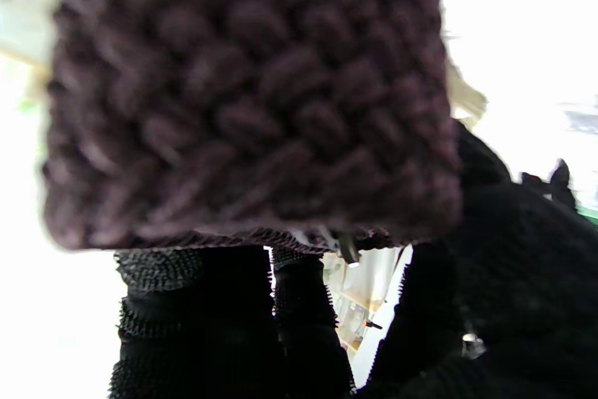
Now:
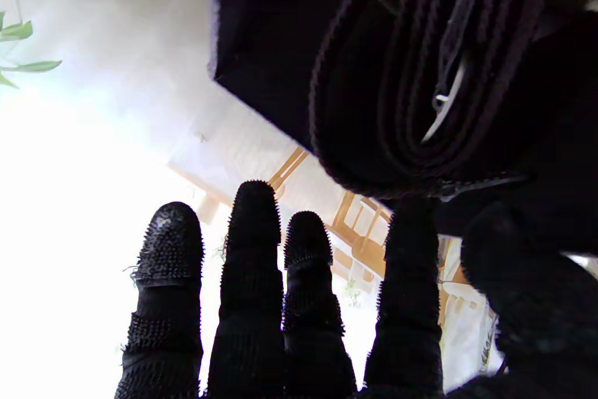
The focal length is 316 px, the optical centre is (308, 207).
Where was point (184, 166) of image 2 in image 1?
out of view
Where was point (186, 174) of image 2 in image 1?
out of view
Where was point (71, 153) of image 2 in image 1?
out of view
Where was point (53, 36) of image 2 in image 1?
out of view
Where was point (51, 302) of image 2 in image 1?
out of view
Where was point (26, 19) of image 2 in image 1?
out of view
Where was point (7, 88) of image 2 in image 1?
out of view
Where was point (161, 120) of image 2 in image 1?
out of view
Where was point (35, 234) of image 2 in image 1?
out of view
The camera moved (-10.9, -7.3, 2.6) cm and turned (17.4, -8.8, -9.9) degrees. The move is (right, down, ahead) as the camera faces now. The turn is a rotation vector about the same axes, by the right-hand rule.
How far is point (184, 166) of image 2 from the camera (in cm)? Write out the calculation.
In image 1: out of view, so can't triangulate
Estimated depth ≈ 42.9 cm
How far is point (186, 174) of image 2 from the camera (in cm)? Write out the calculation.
In image 1: out of view, so can't triangulate
Estimated depth ≈ 43.2 cm
